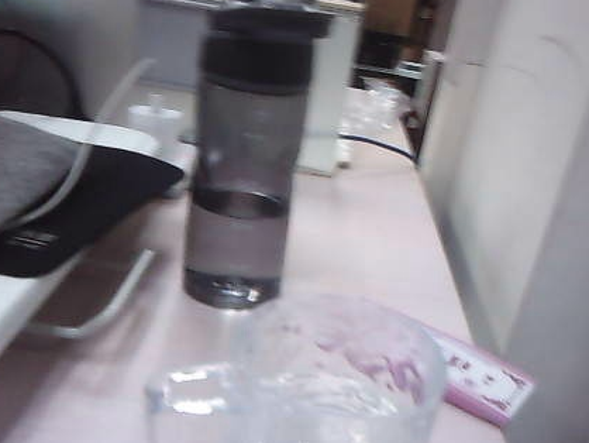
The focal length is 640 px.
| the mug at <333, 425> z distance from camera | 19.9 cm |
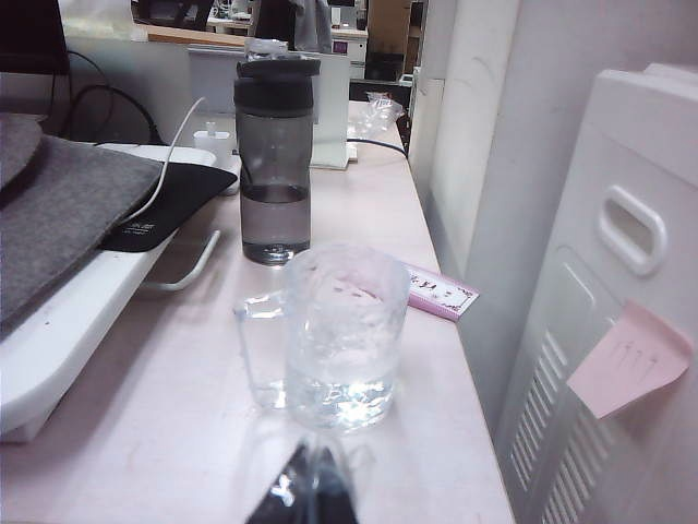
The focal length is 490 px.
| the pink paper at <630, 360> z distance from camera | 32.0 cm |
